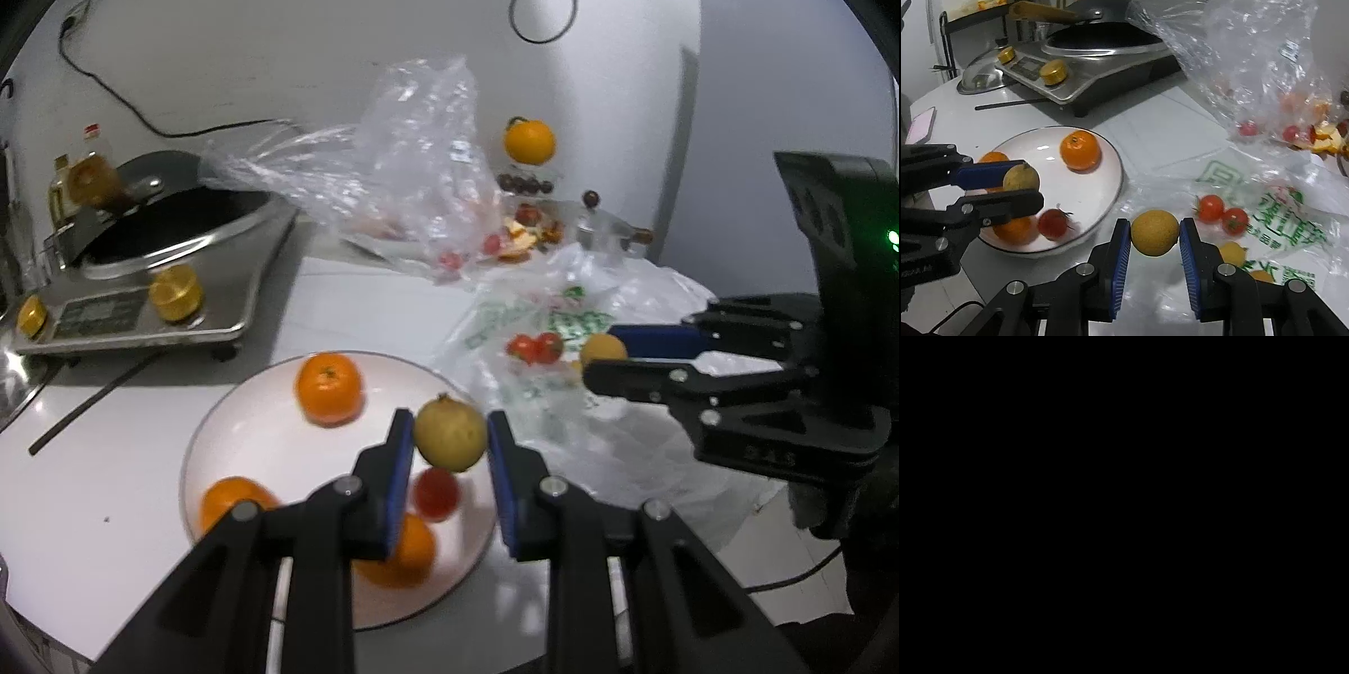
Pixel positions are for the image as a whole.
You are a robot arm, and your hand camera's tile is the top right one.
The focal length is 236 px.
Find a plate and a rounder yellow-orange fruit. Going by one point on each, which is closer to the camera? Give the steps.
Plate: pixel (1096, 188), depth ≈ 23.7 cm
Rounder yellow-orange fruit: pixel (1155, 233), depth ≈ 11.0 cm
Comparison: 11.0 < 23.7
Answer: rounder yellow-orange fruit
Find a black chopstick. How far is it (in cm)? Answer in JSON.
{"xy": [1013, 103], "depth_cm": 38.4}
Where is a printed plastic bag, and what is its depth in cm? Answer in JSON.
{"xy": [1280, 219], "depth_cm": 22.8}
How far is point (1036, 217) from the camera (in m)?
0.203
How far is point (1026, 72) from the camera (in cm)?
33.8
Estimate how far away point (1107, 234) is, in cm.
19.7
